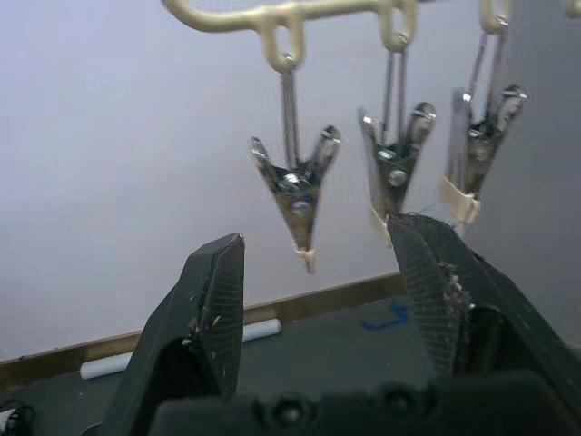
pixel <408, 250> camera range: 9 centimetres
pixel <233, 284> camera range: 9 centimetres
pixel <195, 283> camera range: 7 centimetres
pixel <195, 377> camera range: 7 centimetres
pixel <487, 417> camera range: 5 centimetres
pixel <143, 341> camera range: 7 centimetres
